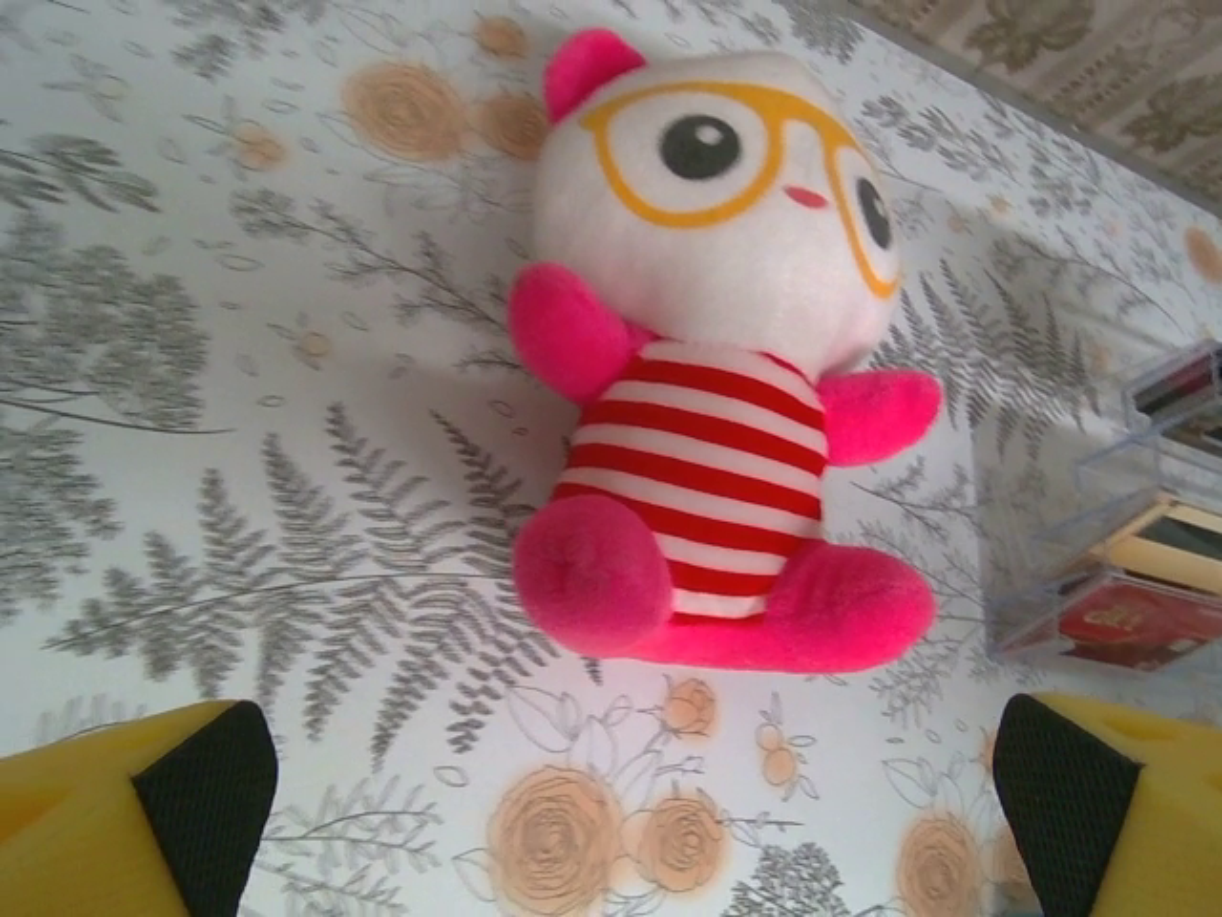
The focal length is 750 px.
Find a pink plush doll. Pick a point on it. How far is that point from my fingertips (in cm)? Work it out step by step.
Where the fingertips would meet: at (631, 732), depth ~ 9.4 cm
Pink plush doll: at (707, 297), depth ~ 19.6 cm
Ahead = object depth - fingertip depth = 19.6 - 9.4 = 10.2 cm
Right of the fingertips ~ 2.2 cm
Down from the fingertips ~ -7.7 cm
Total distance = sqrt(ahead**2 + right**2 + down**2) = sqrt(10.2**2 + 2.2**2 + (-7.7)**2) = 13.0 cm
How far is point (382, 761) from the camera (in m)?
0.198
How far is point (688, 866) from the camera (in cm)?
22.5
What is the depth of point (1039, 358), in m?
0.369
